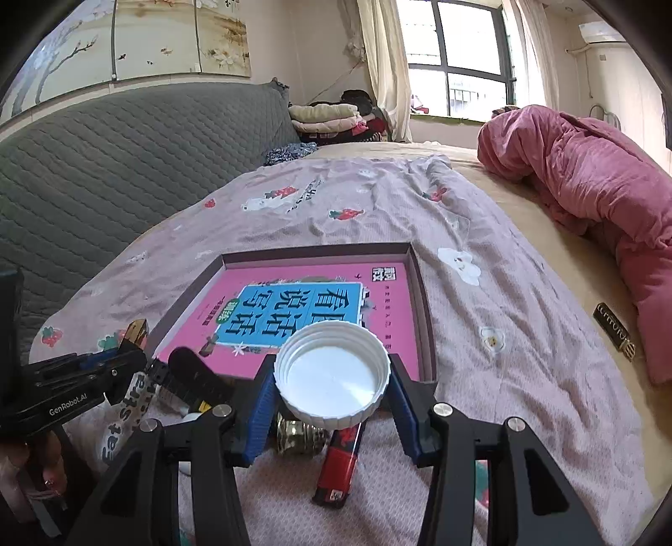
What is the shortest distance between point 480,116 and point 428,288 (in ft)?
11.369

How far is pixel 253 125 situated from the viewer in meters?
1.176

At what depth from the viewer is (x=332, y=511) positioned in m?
0.133

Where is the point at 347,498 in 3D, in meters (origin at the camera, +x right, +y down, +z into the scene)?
(0.010, 0.144, 0.140)

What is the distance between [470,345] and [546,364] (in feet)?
0.306

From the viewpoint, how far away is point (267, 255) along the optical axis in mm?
389

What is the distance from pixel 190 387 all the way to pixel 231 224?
0.521 m

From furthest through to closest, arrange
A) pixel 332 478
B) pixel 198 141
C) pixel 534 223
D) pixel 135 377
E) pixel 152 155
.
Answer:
pixel 198 141 > pixel 152 155 > pixel 534 223 > pixel 135 377 > pixel 332 478

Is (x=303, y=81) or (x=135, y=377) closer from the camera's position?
(x=135, y=377)

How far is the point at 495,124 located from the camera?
0.647 m

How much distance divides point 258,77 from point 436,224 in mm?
1991

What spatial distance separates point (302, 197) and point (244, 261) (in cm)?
32.7

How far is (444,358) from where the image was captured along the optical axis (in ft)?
0.699

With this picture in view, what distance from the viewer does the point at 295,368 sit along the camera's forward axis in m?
0.111

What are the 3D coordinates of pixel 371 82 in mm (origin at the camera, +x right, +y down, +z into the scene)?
(393, -2216, 2009)

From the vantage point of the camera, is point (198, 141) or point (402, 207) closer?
point (402, 207)

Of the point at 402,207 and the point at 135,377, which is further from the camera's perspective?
the point at 402,207

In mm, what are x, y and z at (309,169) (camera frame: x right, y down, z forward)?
(-87, -456, 862)

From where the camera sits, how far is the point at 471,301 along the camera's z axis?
0.275 meters

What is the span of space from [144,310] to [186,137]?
0.841 metres

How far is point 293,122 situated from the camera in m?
1.612

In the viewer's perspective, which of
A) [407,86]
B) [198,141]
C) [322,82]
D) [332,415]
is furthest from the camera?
[322,82]

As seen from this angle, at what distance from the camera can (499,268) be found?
30.9 cm
